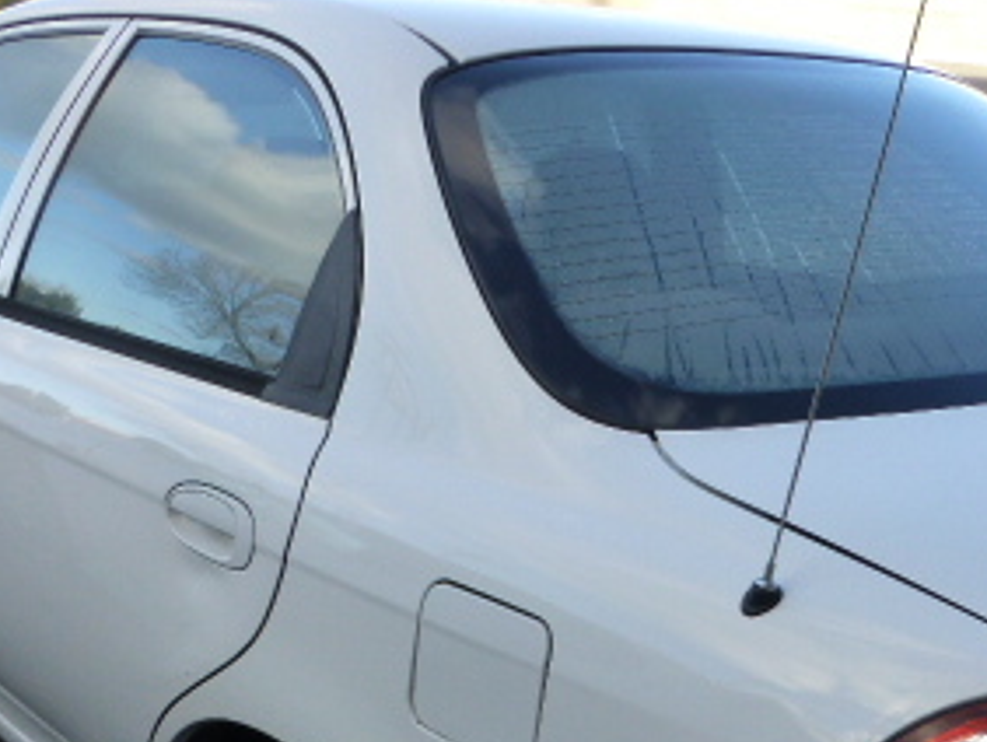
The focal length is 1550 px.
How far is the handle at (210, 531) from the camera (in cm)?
173.9
